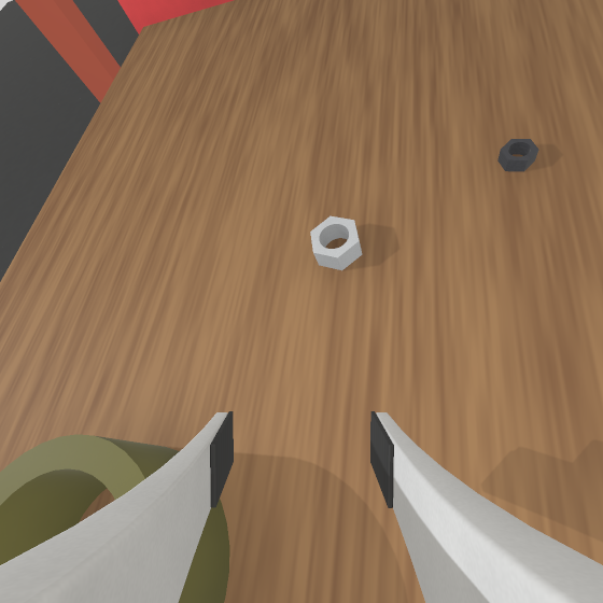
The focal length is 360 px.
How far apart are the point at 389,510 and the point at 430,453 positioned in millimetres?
29

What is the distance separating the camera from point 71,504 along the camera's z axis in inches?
6.82

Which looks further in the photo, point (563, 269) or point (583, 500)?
point (563, 269)

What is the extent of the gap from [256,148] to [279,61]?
0.11 m

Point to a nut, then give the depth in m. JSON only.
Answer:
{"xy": [331, 234], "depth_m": 0.210}

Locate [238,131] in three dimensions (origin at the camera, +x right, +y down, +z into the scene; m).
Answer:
(-0.051, -0.137, 0.289)

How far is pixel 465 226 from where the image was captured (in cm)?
19.3

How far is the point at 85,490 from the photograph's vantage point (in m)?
0.17

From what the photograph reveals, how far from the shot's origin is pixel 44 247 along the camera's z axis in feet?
0.96

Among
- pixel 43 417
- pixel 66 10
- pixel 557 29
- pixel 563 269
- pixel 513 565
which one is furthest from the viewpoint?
pixel 66 10

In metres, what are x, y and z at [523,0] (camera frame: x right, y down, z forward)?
(0.163, -0.220, 0.262)

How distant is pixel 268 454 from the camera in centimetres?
16.9

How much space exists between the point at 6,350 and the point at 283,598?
243 mm

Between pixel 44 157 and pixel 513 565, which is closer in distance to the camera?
pixel 513 565

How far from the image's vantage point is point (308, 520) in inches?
6.01

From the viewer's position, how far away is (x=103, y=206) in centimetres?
29.6

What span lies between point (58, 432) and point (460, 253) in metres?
0.25

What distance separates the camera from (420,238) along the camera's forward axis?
19.8cm
